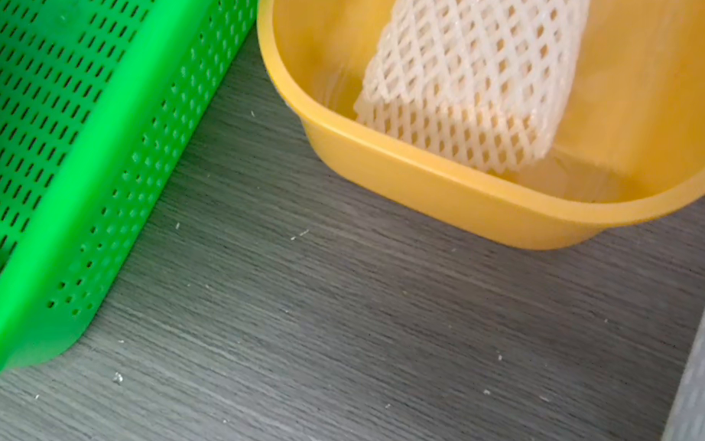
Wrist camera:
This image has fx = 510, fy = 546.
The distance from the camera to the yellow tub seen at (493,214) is 7.2in.
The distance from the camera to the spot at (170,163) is 8.8in.
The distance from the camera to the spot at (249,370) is 8.4in.
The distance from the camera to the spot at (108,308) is 8.8in.
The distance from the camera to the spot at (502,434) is 8.0in.
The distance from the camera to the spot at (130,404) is 8.2in.
